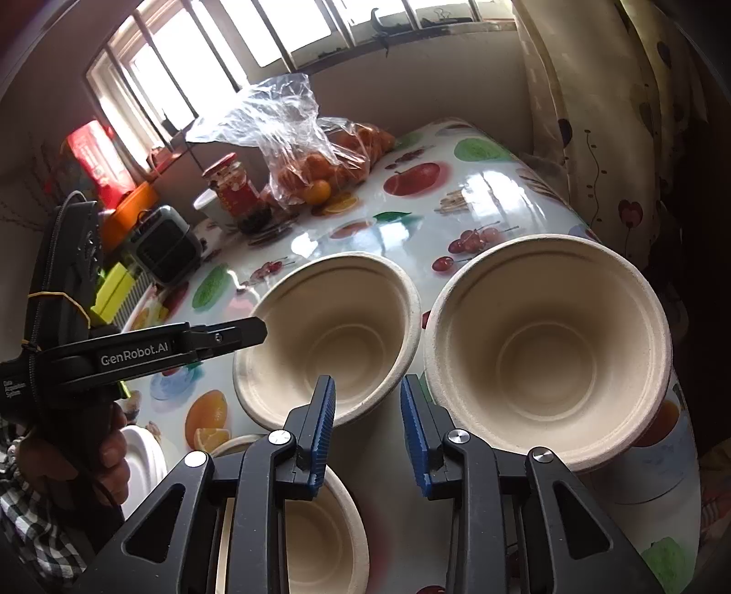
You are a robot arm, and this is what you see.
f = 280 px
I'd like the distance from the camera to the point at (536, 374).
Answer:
0.141 meters
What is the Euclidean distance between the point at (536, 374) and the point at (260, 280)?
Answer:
0.304 meters
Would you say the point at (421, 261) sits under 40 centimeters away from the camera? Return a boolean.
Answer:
true
